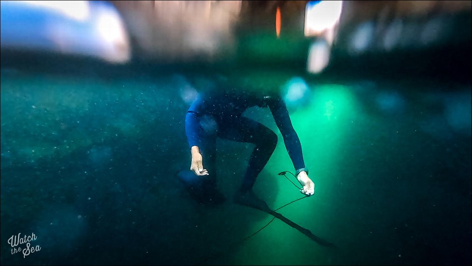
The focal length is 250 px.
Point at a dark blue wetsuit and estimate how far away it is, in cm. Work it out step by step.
Pixel: (239, 130)
Endpoints: (186, 119), (300, 144)
Span in the image = sqrt((300 - 186)**2 + (144 - 119)**2) = 117 px
True span ~ 70.0 cm
Depth = focal length * true span / span in the image = 250 * 70.0 / 117 = 149.6 cm
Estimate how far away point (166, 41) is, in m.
1.376
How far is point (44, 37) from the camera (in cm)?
128.1
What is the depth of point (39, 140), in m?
1.303
